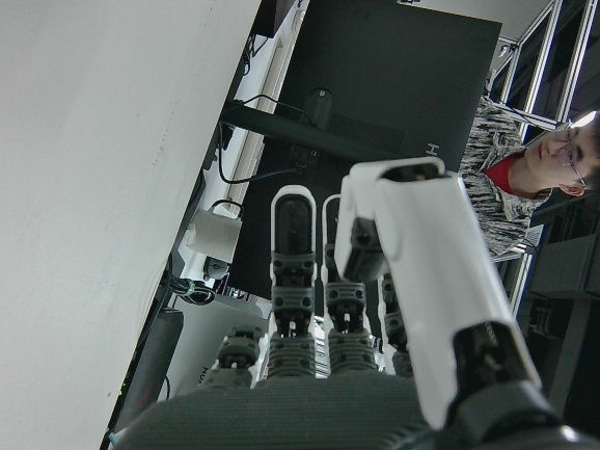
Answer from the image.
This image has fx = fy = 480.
<question>I need to know which is nearer the camera, the surface at (51, 256) or the surface at (252, 292).</question>
<answer>The surface at (51, 256), I think.</answer>
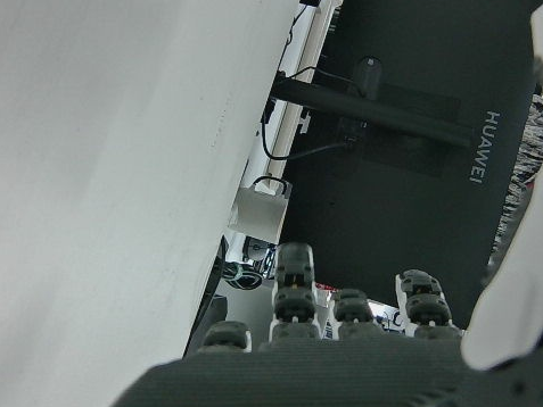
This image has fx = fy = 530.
<question>I need to know which is nearer the camera, the surface at (272, 356) or the surface at (400, 257).</question>
<answer>The surface at (272, 356), I think.</answer>
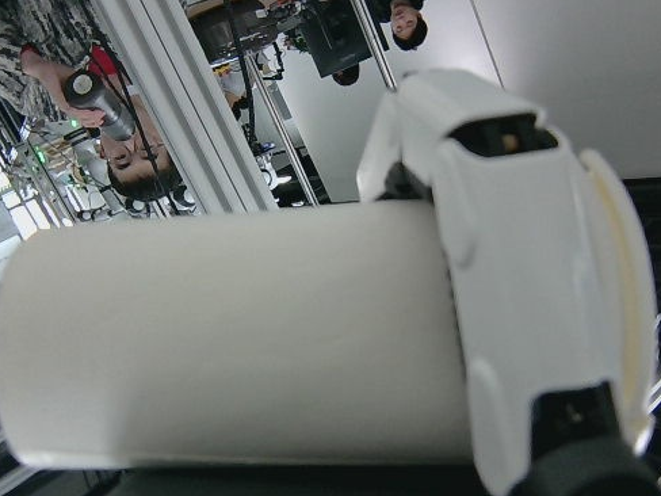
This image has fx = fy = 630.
<question>I need to know which is nearer the camera, the surface at (336, 460) or the surface at (557, 266).</question>
<answer>The surface at (557, 266), I think.</answer>
